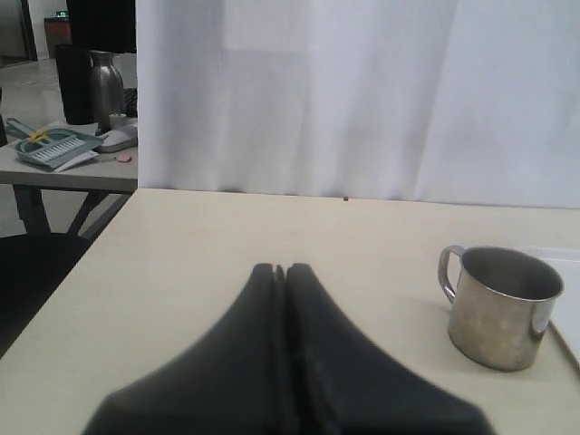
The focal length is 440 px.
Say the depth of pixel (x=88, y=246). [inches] about 23.3 in
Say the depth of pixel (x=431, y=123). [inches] about 25.4 in
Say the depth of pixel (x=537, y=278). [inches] about 15.6 in
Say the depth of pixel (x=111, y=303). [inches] about 17.9 in
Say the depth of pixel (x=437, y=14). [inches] about 22.8 in
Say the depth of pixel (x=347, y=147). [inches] about 26.3 in
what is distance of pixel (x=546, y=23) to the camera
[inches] about 22.8 in
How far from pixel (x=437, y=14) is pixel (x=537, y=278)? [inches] about 14.2 in
